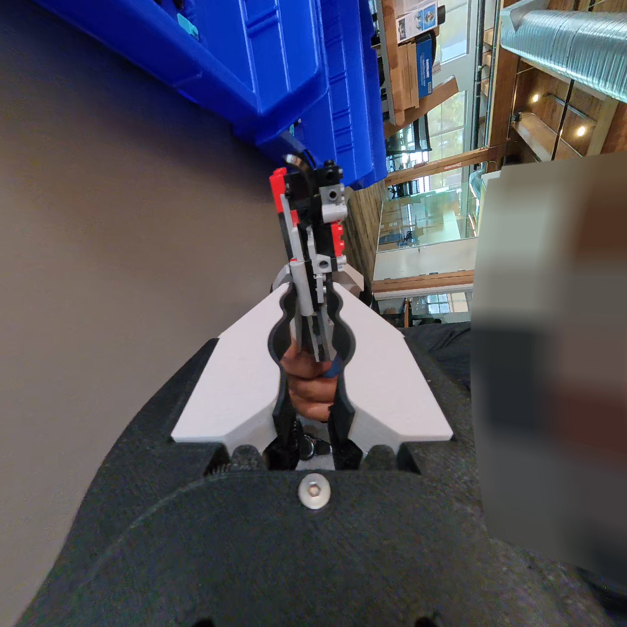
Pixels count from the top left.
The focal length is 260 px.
camera range to point (456, 428) (meters) = 0.07
camera range to point (510, 9) (meters) = 3.92
camera range to point (179, 83) (meters) = 0.16
